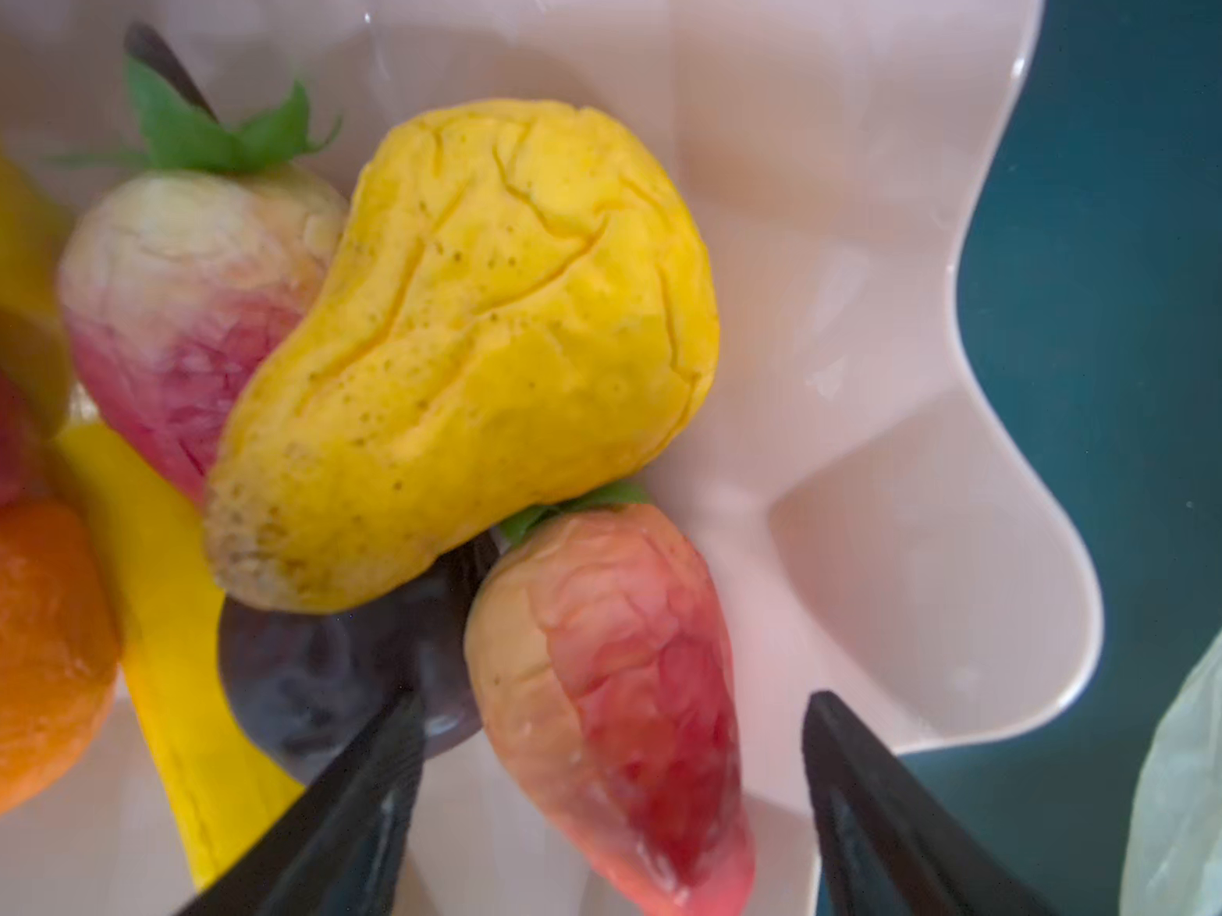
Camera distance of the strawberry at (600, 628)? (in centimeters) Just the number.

8.2

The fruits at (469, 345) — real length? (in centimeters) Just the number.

6.9

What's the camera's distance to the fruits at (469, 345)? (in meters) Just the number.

0.067

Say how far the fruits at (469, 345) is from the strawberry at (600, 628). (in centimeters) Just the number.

4.5

